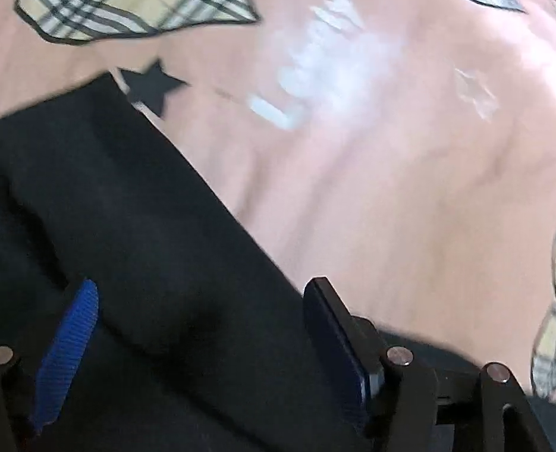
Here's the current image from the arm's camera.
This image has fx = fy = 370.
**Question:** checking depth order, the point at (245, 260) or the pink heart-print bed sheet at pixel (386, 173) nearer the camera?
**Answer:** Between the pink heart-print bed sheet at pixel (386, 173) and the point at (245, 260), the nearer to the camera turns out to be the point at (245, 260).

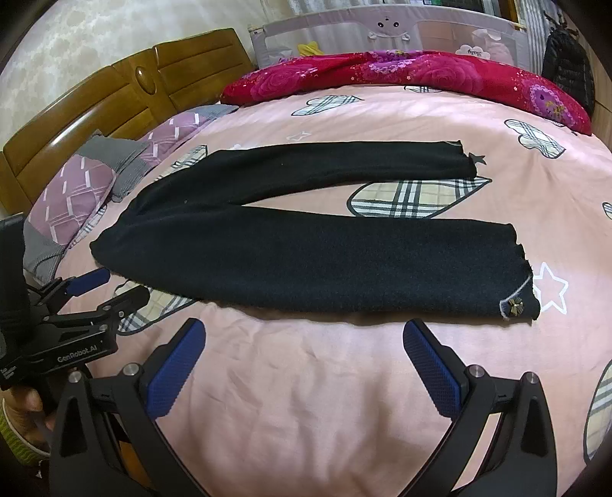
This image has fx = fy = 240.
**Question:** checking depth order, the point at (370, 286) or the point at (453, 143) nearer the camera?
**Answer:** Between the point at (453, 143) and the point at (370, 286), the nearer to the camera turns out to be the point at (370, 286).

